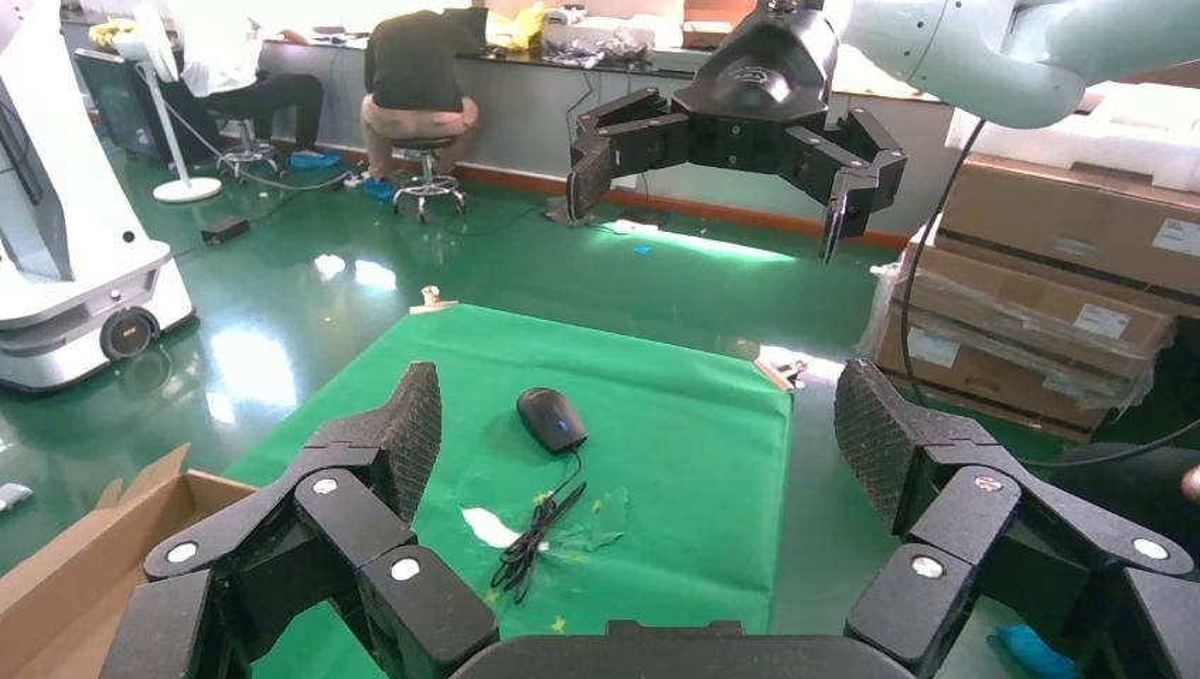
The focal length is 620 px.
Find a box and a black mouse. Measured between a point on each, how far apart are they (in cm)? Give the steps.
Box: at (68, 587), depth ≈ 53.0 cm
Black mouse: at (552, 420), depth ≈ 73.2 cm
Gap across the image ≈ 42.3 cm
Depth gap = 73.2 − 53.0 = 20.2 cm
Total distance = √(gap across the image² + depth gap²) = √(42.3² + 20.2²) = 46.9 cm
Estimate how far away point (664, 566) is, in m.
0.602
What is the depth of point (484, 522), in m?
0.635
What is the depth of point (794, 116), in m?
0.292
